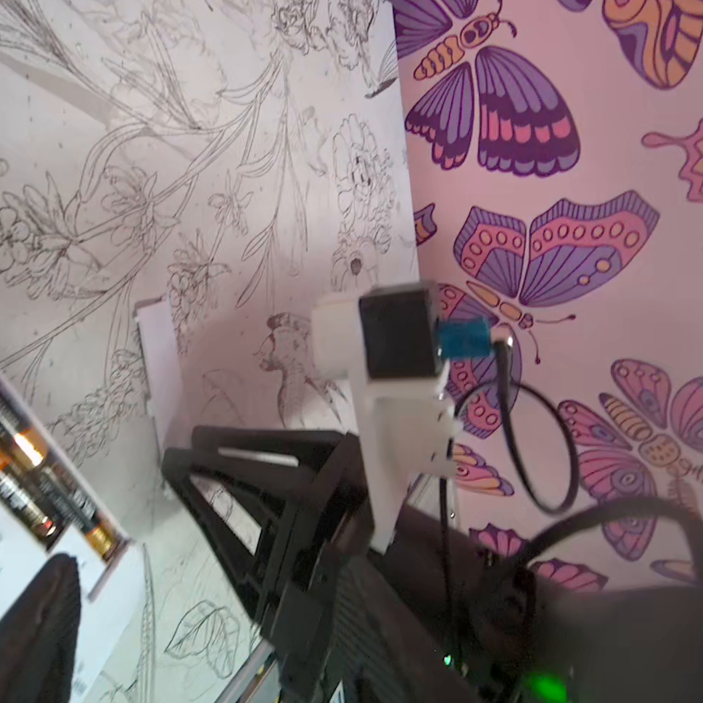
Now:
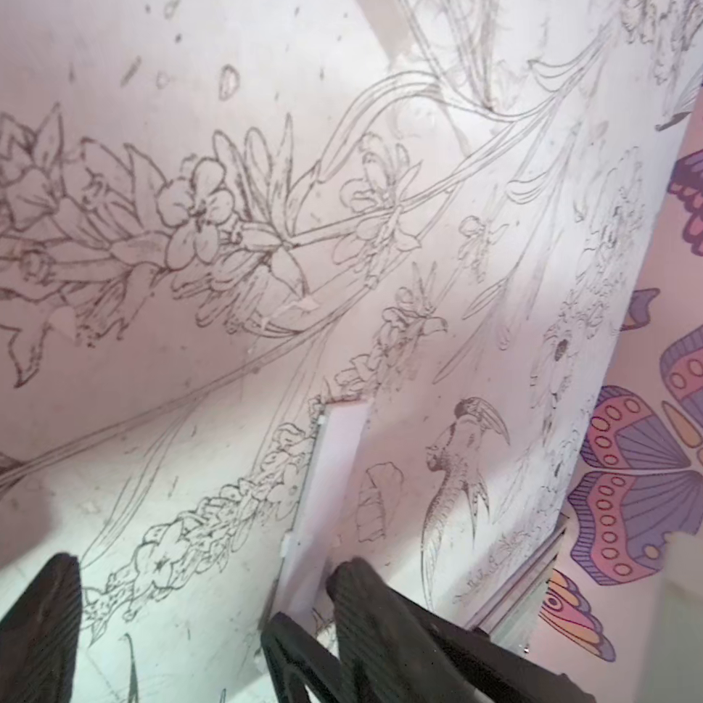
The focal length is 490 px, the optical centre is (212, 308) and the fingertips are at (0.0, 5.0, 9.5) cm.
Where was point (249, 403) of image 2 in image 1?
[85, 340]
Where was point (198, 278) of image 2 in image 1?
[21, 272]
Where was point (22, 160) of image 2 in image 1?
out of view
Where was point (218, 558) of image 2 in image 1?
[101, 445]
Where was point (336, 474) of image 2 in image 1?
[166, 368]
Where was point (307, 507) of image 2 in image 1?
[154, 398]
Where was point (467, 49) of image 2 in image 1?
[162, 101]
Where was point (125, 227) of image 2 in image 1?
out of view
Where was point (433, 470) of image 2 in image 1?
[268, 370]
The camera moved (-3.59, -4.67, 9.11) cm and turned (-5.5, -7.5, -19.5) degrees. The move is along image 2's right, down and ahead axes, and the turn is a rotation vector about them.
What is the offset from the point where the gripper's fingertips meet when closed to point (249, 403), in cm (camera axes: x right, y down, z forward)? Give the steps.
Match in image 1: (85, 340)
Lens distortion: small
Without the rotation = (85, 340) rotated by (5.5, 7.5, 19.5) degrees = (155, 261)
Parallax in y = 261 - 403 = -142 px
Pixels from centre = 261 - 308 = -47 px
Depth = (focal length × move down - pixels from centre × move ahead) / parallax = (490 × (-4.67) - (-47) × 9.11) / (-142) = (-2288.3 - (-428.17)) / (-142) = -1860.13 / (-142) = 13.1 cm
Right of the camera = (x - centre x) × depth / focal length = (249 - 212) × 13.1 / 490 = 1.0 cm
Down from the camera = (y - centre y) × depth / focal length = (403 - 308) × 13.1 / 490 = 2.5 cm
From the fingertips = (right, down, depth) - fingertips = (1.0, 2.5, 13.1) - (0.0, 5.0, 9.5) = (1.0, -2.5, 3.6) cm
Between the fingers? no
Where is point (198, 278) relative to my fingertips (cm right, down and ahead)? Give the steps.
Match in image 1: (21, 272)
Lens distortion: small
Without the rotation = (21, 272) rotated by (5.5, 7.5, 19.5) degrees = (118, 177)
Parallax in y = 177 - 278 = -101 px
Pixels from centre = 177 - 308 = -131 px
Depth = (focal length × move down - pixels from centre × move ahead) / parallax = (490 × (-4.67) - (-131) × 9.11) / (-101) = (-2288.3 - (-1193.41)) / (-101) = -1094.89 / (-101) = 10.8 cm
Right of the camera = (x - centre x) × depth / focal length = (198 - 212) × 10.8 / 490 = -0.3 cm
Down from the camera = (y - centre y) × depth / focal length = (278 - 308) × 10.8 / 490 = -0.7 cm
From the fingertips = (right, down, depth) - fingertips = (-0.3, -0.7, 10.8) - (0.0, 5.0, 9.5) = (-0.3, -5.7, 1.3) cm
Between the fingers? no
